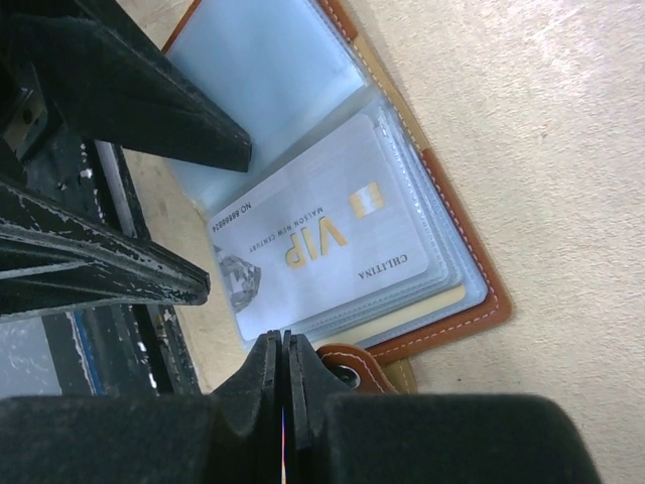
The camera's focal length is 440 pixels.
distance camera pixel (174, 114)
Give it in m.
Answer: about 0.151 m
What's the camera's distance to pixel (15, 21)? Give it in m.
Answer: about 0.130 m
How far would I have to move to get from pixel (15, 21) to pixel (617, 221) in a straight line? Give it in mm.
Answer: about 185 mm
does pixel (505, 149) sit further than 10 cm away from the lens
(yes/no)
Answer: yes
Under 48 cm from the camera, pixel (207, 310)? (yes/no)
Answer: yes
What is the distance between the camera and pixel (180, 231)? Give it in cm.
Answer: about 21.9 cm
